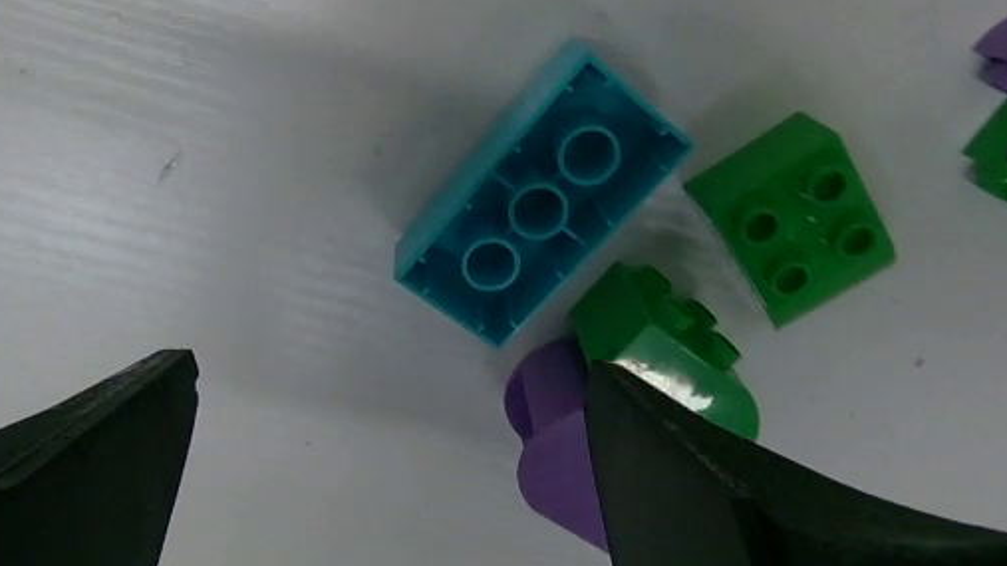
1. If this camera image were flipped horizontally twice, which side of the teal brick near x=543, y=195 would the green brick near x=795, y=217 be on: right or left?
right
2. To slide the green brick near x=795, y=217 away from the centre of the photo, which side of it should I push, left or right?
left
